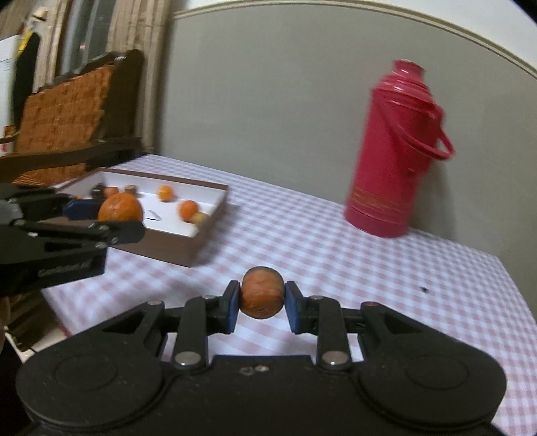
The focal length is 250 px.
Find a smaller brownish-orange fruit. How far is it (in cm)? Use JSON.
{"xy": [262, 291], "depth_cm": 13.2}
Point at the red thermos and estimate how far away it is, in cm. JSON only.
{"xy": [393, 151], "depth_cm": 40.7}
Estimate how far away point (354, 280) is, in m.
0.34
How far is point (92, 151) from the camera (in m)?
0.62
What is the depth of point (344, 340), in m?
0.07
